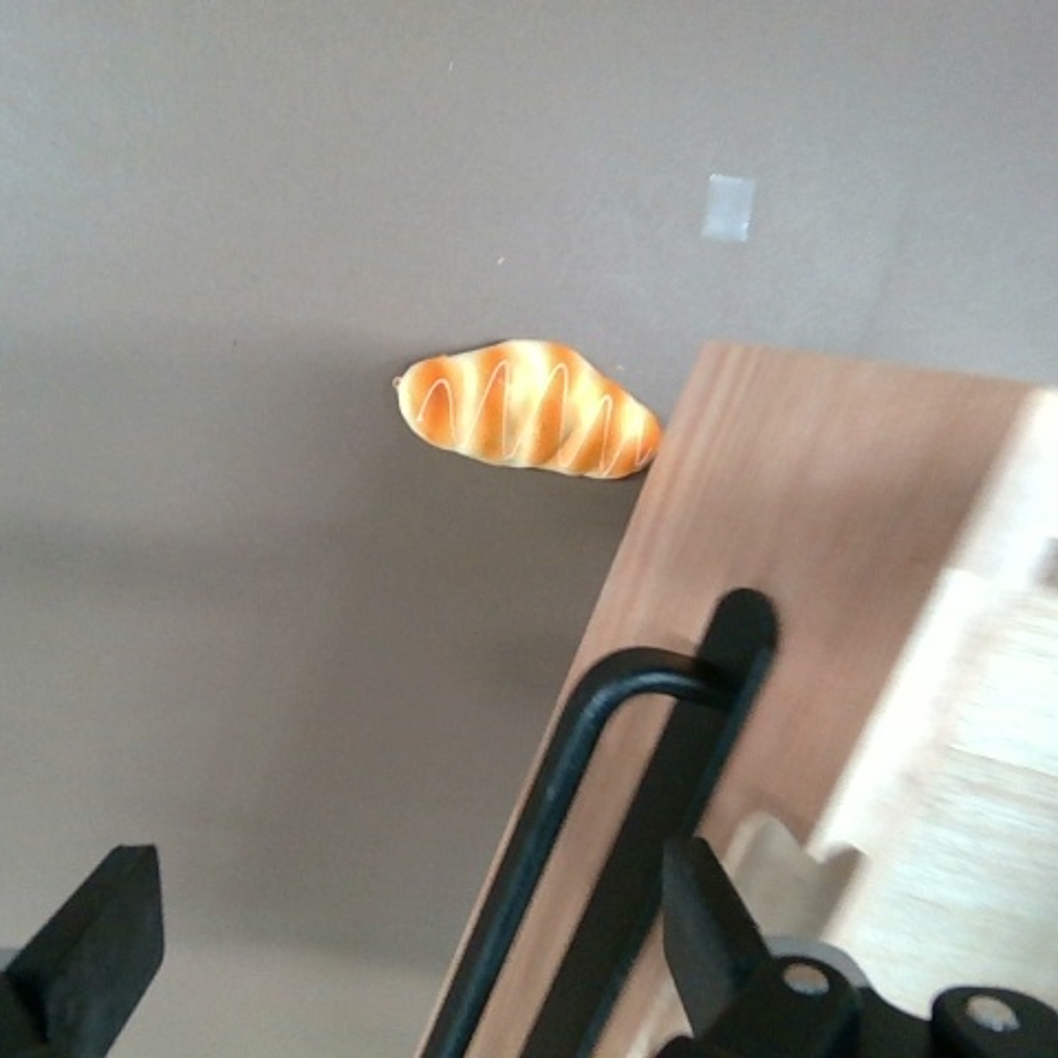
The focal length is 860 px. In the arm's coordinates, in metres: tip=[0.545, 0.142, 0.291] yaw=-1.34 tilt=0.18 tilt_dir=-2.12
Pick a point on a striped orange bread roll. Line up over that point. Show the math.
Striped orange bread roll: at (510, 402)
Spot straight below the gripper: (371, 483)
Offset right in the image ≈ 0.066 m
Offset up in the image ≈ 0.044 m
Image right, in the arm's axes = (cos(yaw), sin(yaw)) = (cos(-1.34), sin(-1.34)) = (0.229, -0.973)
Image up, in the arm's axes = (-sin(yaw), cos(yaw)) = (0.973, 0.229)
Move = offset right · image right + offset up · image up = 0.066 · (0.229, -0.973) + 0.044 · (0.973, 0.229) = (0.058, -0.054) m
Target = tip + move = (0.545, 0.142) + (0.058, -0.054) = (0.603, 0.088) m
Distance to move = √(0.058² + (-0.054)²) = 0.079 m
Already lined up (within 0.02 m)? 0.079 ≥ 0.02, so no
